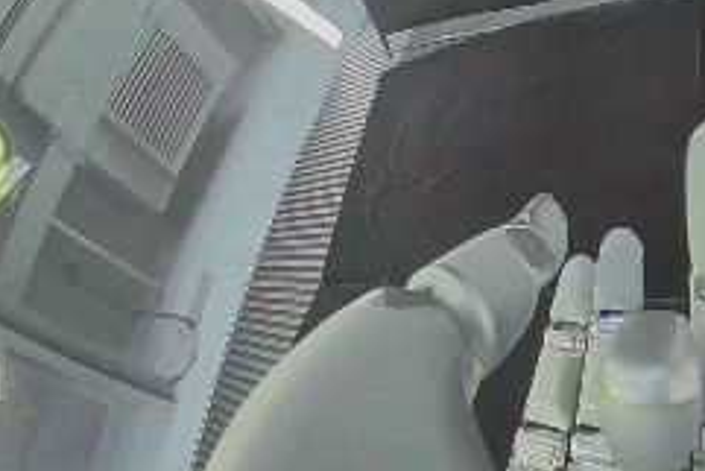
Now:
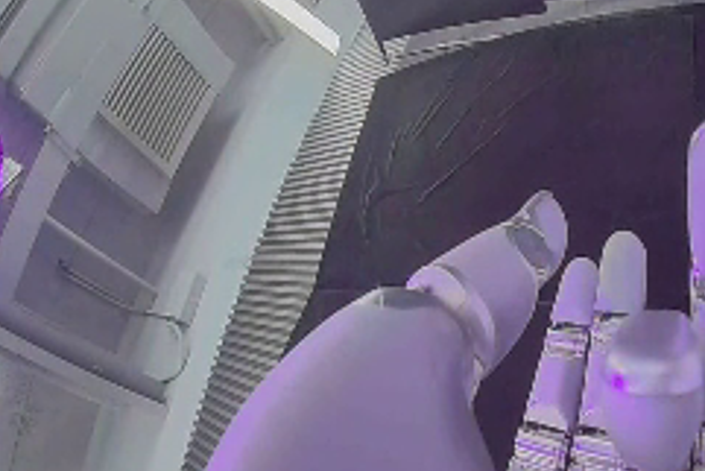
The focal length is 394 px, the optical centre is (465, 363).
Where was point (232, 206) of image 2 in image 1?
[238, 203]
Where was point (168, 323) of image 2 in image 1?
[175, 321]
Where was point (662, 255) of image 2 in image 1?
[664, 246]
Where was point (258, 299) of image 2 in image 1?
[266, 296]
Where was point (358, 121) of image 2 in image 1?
[362, 115]
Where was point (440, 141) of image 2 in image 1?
[445, 133]
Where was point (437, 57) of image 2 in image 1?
[441, 48]
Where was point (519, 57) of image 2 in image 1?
[522, 47]
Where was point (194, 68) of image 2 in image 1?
[197, 68]
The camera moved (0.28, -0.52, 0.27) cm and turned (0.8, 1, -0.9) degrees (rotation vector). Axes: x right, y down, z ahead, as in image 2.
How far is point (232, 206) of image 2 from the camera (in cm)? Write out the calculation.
Match in image 1: (238, 203)
Lens distortion: too large to triangulate
Depth ~ 145.5 cm
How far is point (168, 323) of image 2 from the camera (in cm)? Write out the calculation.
Match in image 1: (175, 321)
Lens distortion: too large to triangulate
Depth ~ 143.7 cm
